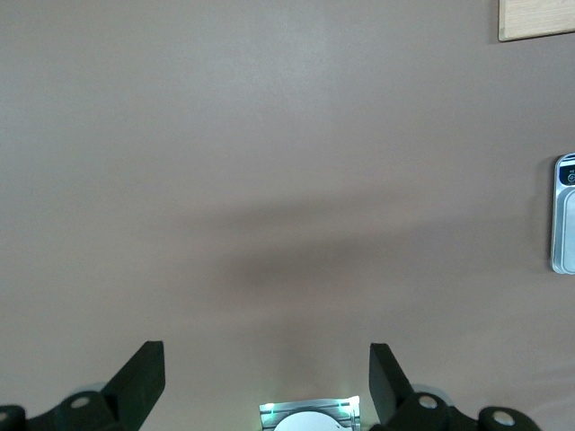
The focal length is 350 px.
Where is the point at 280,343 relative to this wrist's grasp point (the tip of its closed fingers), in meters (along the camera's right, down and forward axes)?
(-0.007, 0.165, 0.473)

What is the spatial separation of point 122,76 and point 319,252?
16.03 inches

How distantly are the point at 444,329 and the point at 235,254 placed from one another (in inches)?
15.82

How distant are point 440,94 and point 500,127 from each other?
110 millimetres

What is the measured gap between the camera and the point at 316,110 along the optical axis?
52.6cm

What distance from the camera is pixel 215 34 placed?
0.496 m

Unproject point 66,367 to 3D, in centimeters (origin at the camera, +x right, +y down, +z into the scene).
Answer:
(-42.0, 27.9, 64.8)

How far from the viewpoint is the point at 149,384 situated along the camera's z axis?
5.33 inches

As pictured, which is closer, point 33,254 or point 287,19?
point 287,19

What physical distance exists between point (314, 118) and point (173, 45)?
229 mm

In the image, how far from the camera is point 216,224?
1.883 feet

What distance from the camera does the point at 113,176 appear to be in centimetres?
55.1

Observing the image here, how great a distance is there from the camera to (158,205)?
564 mm

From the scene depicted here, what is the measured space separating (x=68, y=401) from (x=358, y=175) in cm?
49.9

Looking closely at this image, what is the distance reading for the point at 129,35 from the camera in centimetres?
49.5

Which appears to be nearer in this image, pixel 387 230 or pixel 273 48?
pixel 273 48

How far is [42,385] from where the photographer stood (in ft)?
2.160

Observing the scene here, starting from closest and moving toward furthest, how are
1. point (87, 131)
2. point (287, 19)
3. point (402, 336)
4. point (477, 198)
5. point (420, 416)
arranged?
point (420, 416), point (287, 19), point (87, 131), point (477, 198), point (402, 336)

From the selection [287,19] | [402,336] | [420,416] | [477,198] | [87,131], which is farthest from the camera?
[402,336]

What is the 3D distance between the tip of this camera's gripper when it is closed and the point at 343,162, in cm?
42.3

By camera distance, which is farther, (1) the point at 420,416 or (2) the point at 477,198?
(2) the point at 477,198

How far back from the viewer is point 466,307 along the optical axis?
0.620m

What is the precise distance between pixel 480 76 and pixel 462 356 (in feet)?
1.612

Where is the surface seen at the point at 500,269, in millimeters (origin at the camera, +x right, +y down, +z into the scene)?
(366, 88, 600)

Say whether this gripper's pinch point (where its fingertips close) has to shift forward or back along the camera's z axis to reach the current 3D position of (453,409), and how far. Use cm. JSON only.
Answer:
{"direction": "back", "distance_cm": 6.2}

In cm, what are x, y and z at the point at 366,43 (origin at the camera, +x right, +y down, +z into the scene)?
(11.0, -25.5, 50.2)

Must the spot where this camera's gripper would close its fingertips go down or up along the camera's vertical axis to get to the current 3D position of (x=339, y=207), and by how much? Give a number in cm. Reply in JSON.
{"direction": "up", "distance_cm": 8.1}
